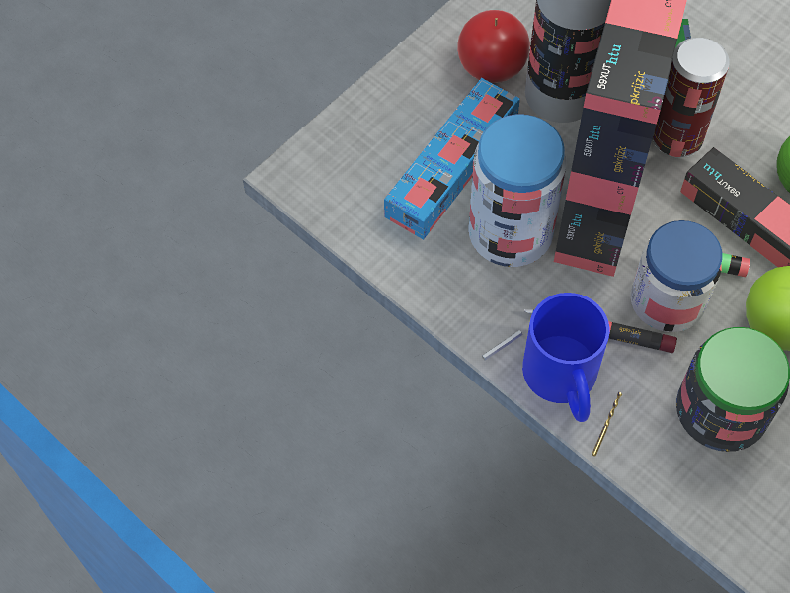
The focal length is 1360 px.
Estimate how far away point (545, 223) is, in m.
1.268
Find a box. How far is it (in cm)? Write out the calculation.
Pixel: (616, 130)
Endpoints: (581, 121), (651, 138)
Size in pixels = √((651 − 581)² + (138 − 121)²) = 72 px
True size ≈ 5.9 cm
Depth = focal length × true size ÷ size in pixels = 1360 × 5.9 ÷ 72 = 111.4 cm
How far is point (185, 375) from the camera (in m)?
2.254
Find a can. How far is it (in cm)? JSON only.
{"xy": [690, 96], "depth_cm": 129.0}
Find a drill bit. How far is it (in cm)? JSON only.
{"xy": [605, 426], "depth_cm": 124.4}
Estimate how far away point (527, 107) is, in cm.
141.6
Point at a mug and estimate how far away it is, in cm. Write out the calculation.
Pixel: (566, 339)
Endpoints: (551, 401), (578, 293)
Size in pixels = √((578 − 551)² + (401 − 293)²) = 111 px
True size ≈ 10.6 cm
Depth = focal length × true size ÷ size in pixels = 1360 × 10.6 ÷ 111 = 129.9 cm
